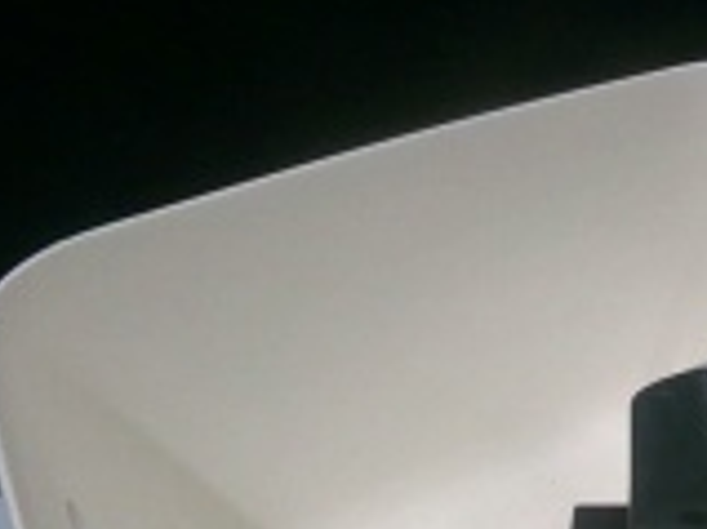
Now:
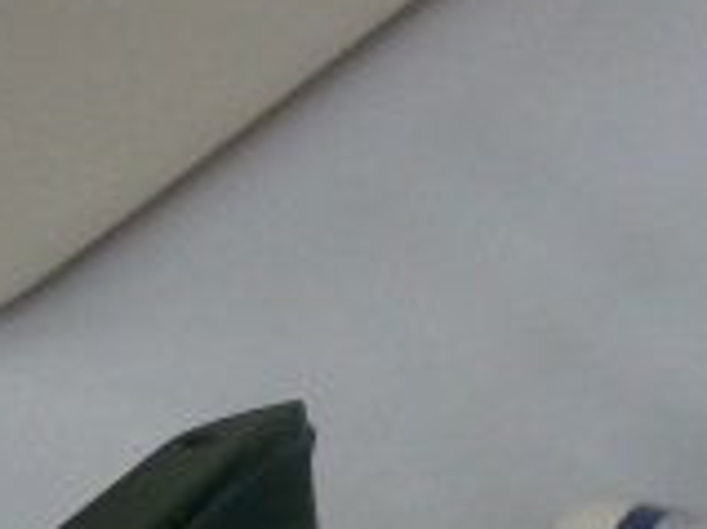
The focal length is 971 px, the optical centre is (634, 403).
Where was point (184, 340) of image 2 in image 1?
out of view
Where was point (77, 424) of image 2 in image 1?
out of view
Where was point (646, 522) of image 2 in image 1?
out of view
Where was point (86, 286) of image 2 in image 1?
out of view
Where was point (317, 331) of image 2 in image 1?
out of view
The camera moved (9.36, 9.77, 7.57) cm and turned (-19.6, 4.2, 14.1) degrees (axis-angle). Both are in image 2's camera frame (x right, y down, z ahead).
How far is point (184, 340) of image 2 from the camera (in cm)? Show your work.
Match in image 1: out of view, so can't triangulate
Estimated depth ≈ 20.8 cm
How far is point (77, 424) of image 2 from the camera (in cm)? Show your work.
Match in image 1: out of view, so can't triangulate
Estimated depth ≈ 20.0 cm
